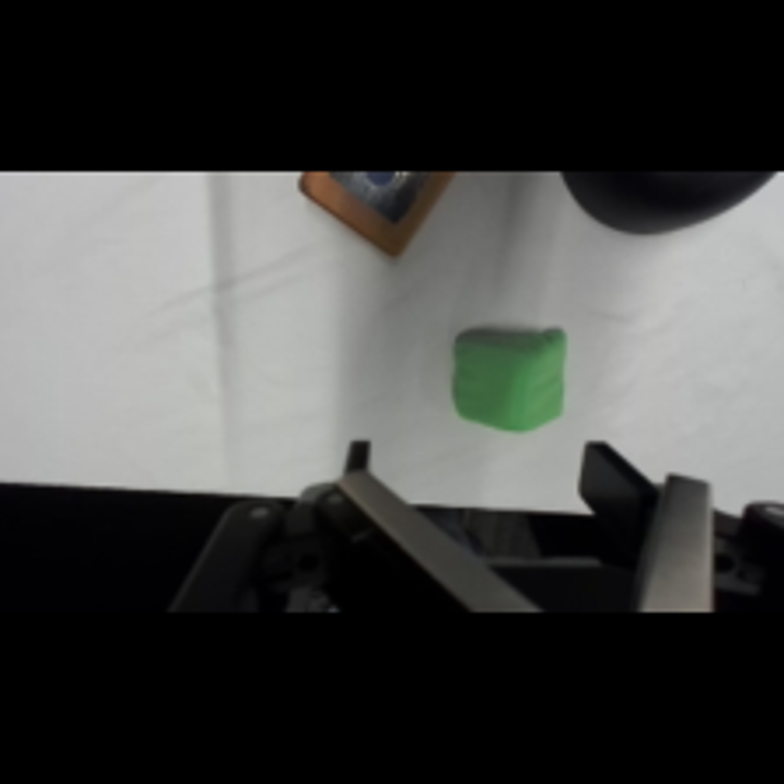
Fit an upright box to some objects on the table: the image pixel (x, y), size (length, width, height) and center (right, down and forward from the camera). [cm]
green cube: [505, 379]; [9.6, 7.8, 4.9]; [10.6, -1.2, 37.4] cm

